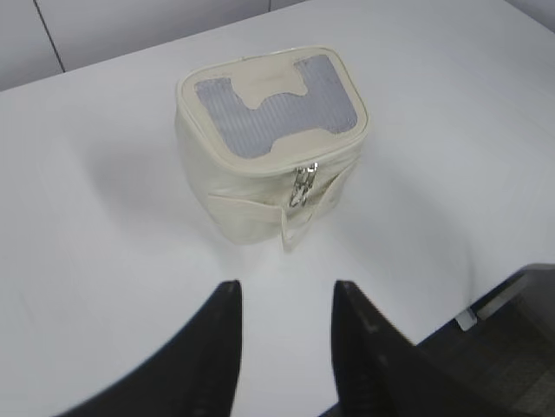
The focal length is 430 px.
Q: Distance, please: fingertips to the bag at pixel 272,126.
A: 29.8 cm
